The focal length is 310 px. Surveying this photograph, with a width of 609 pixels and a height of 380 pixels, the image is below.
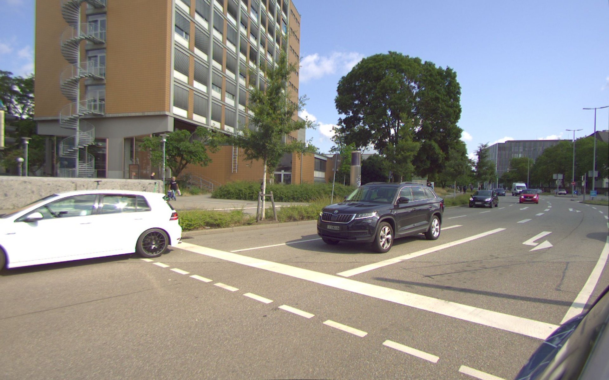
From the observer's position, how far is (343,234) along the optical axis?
282 inches

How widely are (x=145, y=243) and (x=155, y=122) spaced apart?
91.5 ft

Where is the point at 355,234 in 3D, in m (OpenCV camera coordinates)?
(1.23, 1.05, 7.04)

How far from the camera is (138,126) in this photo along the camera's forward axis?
104ft

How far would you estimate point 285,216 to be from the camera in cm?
1391

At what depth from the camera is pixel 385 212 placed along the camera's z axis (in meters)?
7.22

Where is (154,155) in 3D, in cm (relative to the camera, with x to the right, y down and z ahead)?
(-1298, -269, 2797)

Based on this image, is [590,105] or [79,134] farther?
[590,105]

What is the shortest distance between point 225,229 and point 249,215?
281 centimetres

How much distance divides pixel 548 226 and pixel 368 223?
999cm

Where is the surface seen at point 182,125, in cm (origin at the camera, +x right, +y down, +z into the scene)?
(-1319, -652, 3524)

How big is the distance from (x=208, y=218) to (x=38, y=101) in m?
37.2

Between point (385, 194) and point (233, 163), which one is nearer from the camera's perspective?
point (385, 194)

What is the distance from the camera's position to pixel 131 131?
105 feet

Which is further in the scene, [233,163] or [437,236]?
[233,163]

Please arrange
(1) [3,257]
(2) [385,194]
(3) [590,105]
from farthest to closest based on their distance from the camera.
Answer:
(3) [590,105] > (2) [385,194] > (1) [3,257]

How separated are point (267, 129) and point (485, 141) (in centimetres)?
3506

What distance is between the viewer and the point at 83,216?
19.5 ft

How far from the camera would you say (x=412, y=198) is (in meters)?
8.54

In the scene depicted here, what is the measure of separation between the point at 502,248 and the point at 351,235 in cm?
391

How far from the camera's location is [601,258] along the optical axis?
6.66m

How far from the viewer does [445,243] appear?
838 cm

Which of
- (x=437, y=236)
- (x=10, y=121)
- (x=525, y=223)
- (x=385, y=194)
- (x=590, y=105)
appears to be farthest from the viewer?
(x=10, y=121)
